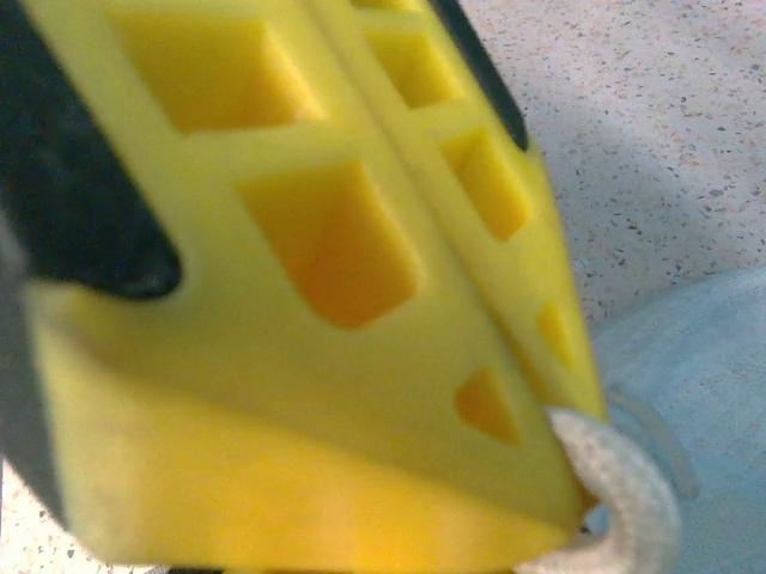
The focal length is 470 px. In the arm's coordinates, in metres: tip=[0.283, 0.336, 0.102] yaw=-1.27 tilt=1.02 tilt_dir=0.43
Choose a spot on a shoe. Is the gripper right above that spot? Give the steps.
Shoe: pixel (700, 383)
Where the gripper would land: (444, 515)
Gap right in the image ≈ 0.084 m
Gap up in the image ≈ 0.031 m
Image right, in the arm's axes = (cos(yaw), sin(yaw)) = (cos(-1.27), sin(-1.27)) = (0.296, -0.955)
Image up, in the arm's axes = (-sin(yaw), cos(yaw)) = (0.955, 0.296)
Move = gap right * image right + gap up * image up = 0.084 * (0.296, -0.955) + 0.031 * (0.955, 0.296) = (0.054, -0.071) m
Goal = tip + move = (0.283, 0.336) + (0.054, -0.071) = (0.337, 0.265) m
Length of the move = sqrt(0.054^2 + (-0.071)^2) = 0.089 m
Lined up (within 0.02 m)? 0.089 >= 0.02, so no
